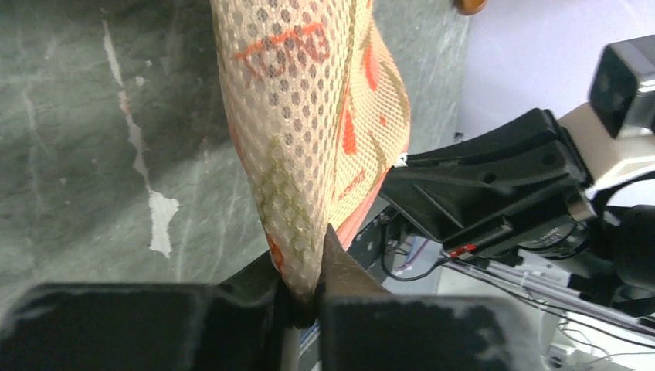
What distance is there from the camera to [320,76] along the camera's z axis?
77 millimetres

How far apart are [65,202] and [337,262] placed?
0.117 metres

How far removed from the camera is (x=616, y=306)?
10.54 inches

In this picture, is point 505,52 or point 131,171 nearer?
point 131,171

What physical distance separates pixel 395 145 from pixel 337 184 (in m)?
0.060

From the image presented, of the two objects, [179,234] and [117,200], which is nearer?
[117,200]

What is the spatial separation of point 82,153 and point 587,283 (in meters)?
0.361

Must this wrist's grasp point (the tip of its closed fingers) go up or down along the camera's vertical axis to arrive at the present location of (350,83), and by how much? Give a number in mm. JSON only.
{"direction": "up", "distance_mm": 69}

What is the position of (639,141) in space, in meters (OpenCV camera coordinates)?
(0.170, -0.025, 0.179)

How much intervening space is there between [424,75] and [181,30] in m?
0.350

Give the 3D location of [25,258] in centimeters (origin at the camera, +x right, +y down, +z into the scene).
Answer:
(-11.7, 2.7, 12.8)

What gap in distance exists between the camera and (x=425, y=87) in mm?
451

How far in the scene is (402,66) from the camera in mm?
372

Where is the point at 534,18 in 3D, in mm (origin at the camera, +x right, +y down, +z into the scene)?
(356, -291, 566)

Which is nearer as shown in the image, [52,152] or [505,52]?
[52,152]

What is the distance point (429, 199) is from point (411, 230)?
1.003 feet

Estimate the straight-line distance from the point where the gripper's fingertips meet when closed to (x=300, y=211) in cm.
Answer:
7.0

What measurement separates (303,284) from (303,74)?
49 millimetres

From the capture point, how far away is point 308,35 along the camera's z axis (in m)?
0.073

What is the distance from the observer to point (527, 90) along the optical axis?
612mm

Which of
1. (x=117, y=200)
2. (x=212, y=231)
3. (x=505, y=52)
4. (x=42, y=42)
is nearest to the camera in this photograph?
(x=42, y=42)

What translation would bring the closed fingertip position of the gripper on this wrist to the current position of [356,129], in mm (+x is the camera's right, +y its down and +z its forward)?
(20, -45, 12)

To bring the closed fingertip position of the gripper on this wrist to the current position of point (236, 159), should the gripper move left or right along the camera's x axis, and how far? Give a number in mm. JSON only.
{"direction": "left", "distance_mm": 49}

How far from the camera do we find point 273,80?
7.2cm

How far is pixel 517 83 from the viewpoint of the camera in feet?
2.022

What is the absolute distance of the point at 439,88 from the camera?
0.508 meters

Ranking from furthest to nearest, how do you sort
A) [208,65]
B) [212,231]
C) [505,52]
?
[505,52] → [212,231] → [208,65]
